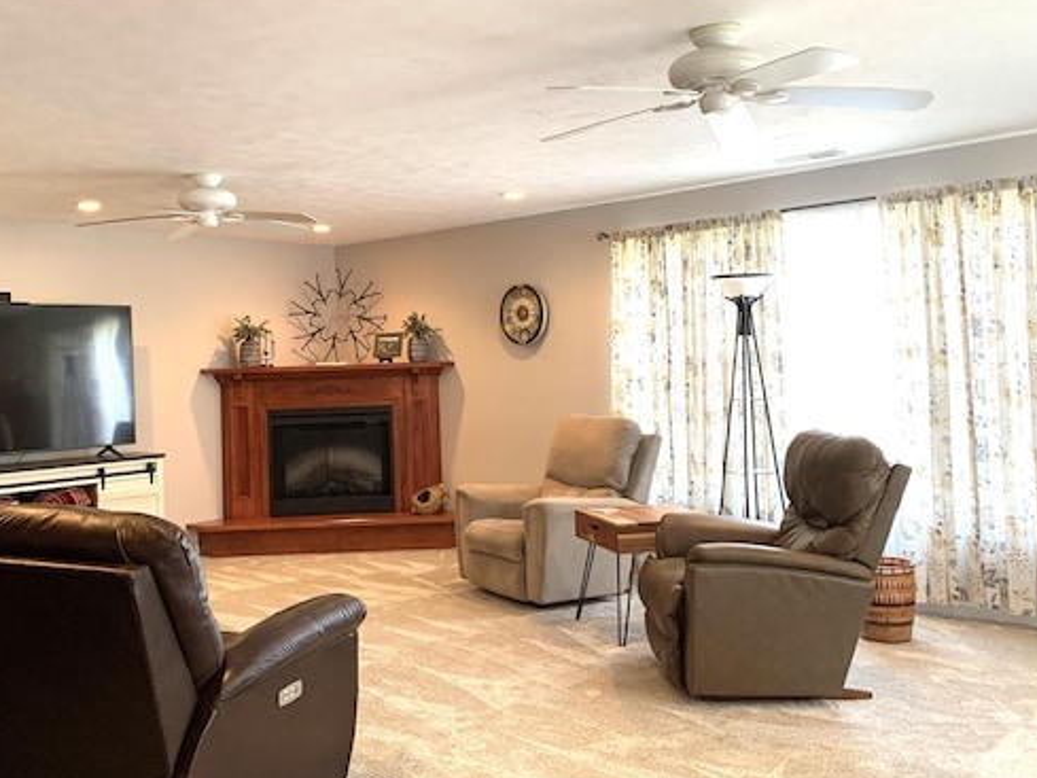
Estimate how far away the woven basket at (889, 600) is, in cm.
456.6
